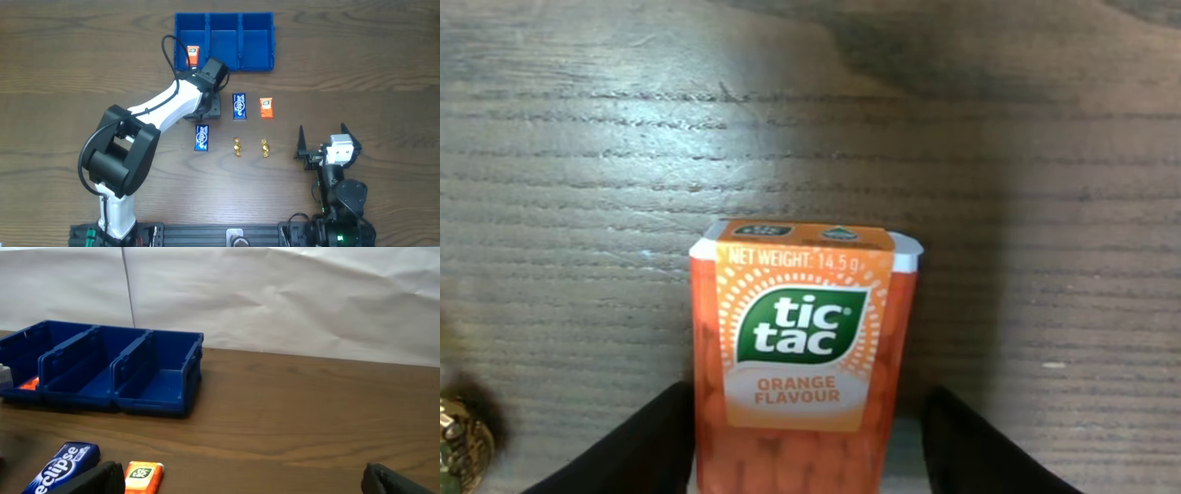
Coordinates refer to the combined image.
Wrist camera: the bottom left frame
- How far is the tray located at (156, 391) from the end effector fingertips?
- Approx. 36.6 centimeters.
- Suppose you drive the end effector forward by 6 centimeters. Would you still come up short of the orange box located at (138, 482)? Return a boolean.
- True
- How far would the fingers have to move in a straight line to touch the blue gum pack located at (59, 470)?
- Approx. 25.1 centimeters.
- Is the tool tip left of the orange box located at (138, 482)? Return a boolean.
- False
